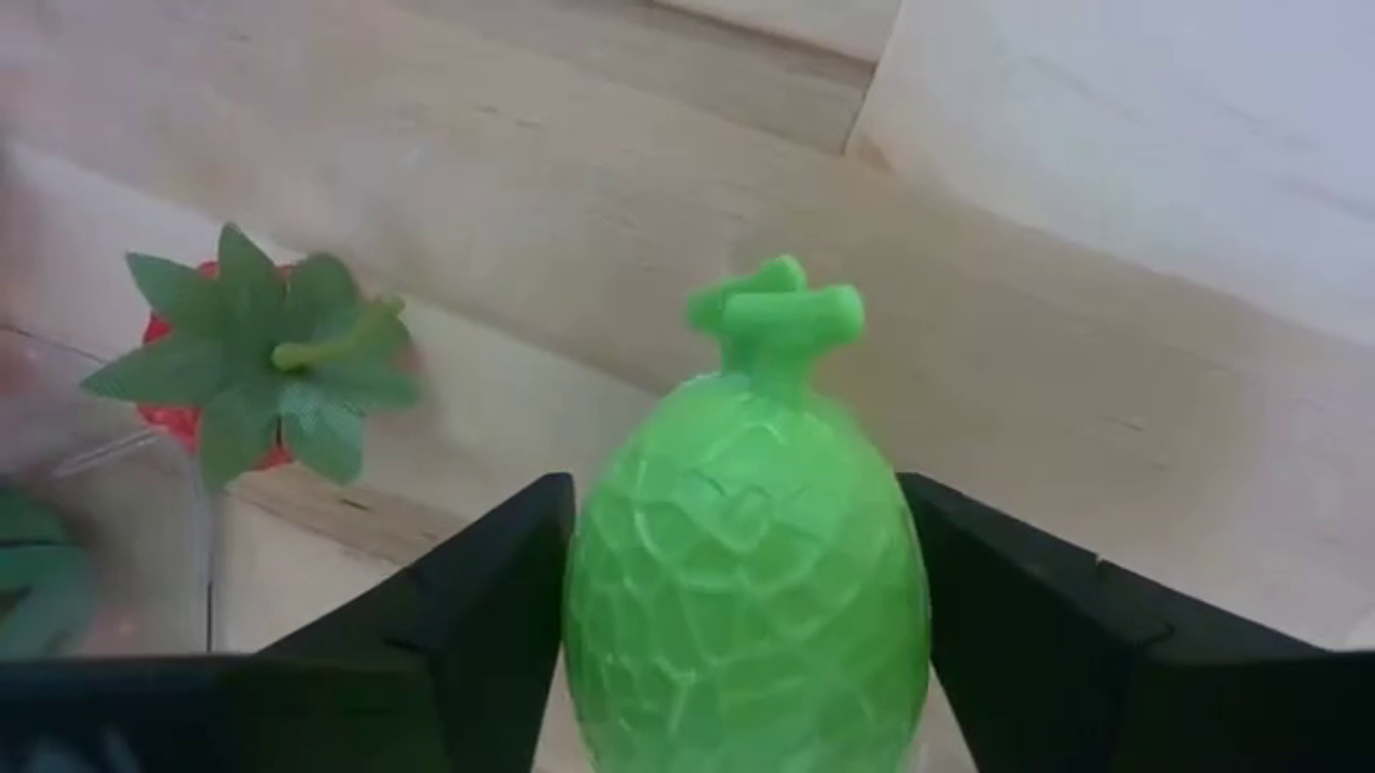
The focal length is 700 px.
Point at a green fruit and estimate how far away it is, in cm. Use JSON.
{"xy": [746, 623], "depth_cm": 7.5}
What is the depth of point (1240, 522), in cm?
10.1
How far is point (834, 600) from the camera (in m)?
0.076
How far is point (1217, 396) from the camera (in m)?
0.097
